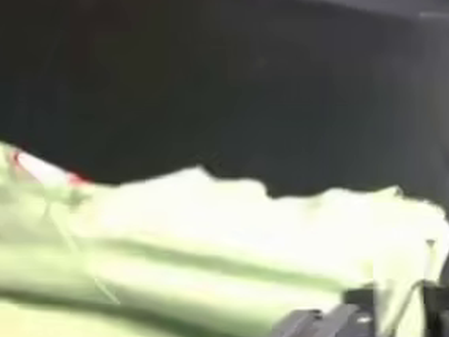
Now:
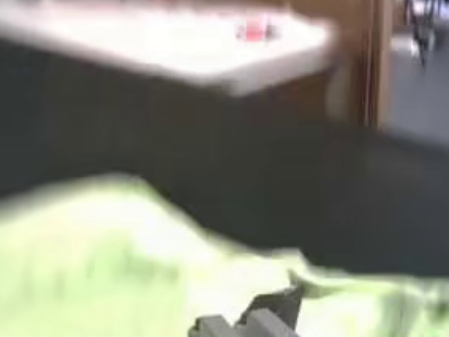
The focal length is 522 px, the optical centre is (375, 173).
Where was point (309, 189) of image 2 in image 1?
[60, 11]
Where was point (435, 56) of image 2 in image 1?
out of view
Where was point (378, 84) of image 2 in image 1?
out of view
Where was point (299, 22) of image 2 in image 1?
out of view
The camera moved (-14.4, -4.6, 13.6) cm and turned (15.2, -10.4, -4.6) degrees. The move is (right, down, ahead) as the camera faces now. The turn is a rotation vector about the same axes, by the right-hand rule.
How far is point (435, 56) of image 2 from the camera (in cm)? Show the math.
Same point in image 1: out of view, so can't triangulate
Depth ≈ 483.5 cm
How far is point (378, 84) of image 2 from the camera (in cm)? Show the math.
Same point in image 1: out of view, so can't triangulate
Depth ≈ 105.2 cm
